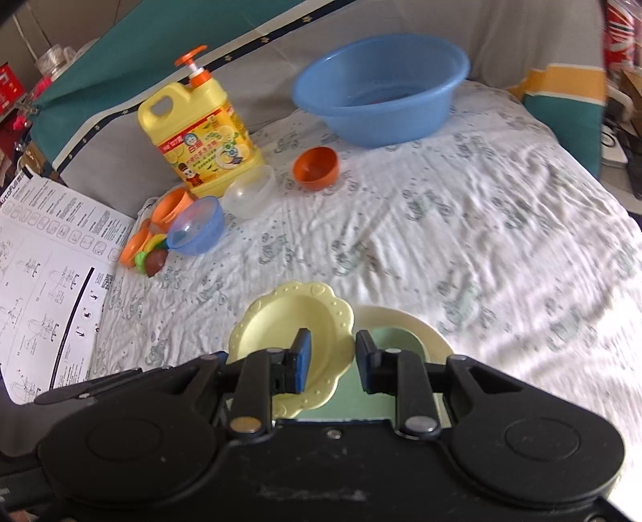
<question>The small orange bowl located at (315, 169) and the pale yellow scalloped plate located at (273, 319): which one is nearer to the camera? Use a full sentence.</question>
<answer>Of the small orange bowl located at (315, 169) and the pale yellow scalloped plate located at (273, 319), the one in front from the camera's view is the pale yellow scalloped plate.</answer>
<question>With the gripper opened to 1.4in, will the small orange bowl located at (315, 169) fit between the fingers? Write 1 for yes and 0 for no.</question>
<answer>0</answer>
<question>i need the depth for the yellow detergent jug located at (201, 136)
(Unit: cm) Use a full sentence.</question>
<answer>In this image, the depth of the yellow detergent jug located at (201, 136) is roughly 40.5cm.</answer>
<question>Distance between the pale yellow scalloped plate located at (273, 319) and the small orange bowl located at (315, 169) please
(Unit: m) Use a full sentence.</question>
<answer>The pale yellow scalloped plate located at (273, 319) and the small orange bowl located at (315, 169) sit about 0.285m from each other.</answer>
